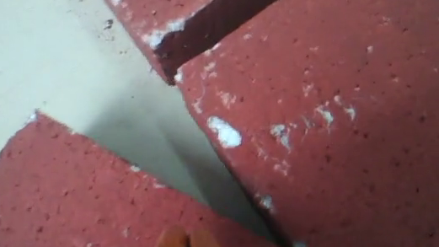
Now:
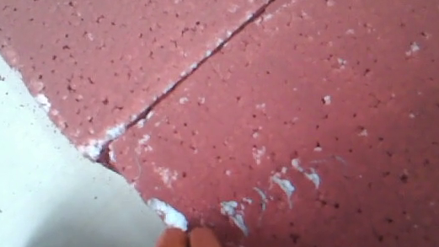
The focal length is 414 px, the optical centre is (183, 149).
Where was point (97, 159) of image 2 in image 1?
[157, 49]
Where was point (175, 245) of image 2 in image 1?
on the gripper
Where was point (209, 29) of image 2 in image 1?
out of view
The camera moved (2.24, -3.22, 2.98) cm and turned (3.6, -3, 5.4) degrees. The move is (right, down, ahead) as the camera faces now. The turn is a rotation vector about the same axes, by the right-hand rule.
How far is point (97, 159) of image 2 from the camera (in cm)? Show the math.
In image 1: (157, 49)
Lens distortion: small
Corrected for the turn = (157, 49) rotated by (-3.6, 3, -5.4) degrees = (171, 78)
Parallax in y = 78 - 159 = -81 px
Pixels from centre = 78 - 149 = -71 px
Depth = (focal length · move down - pixels from centre · move ahead) / parallax = (414 · (-3.22) - (-71) · 2.98) / (-81) = (-1333.08 - (-211.58)) / (-81) = -1121.5 / (-81) = 13.8 cm
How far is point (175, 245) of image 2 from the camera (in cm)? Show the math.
In image 1: it moves with the camera, so can't triangulate
Depth by eye ≈ 10.2 cm
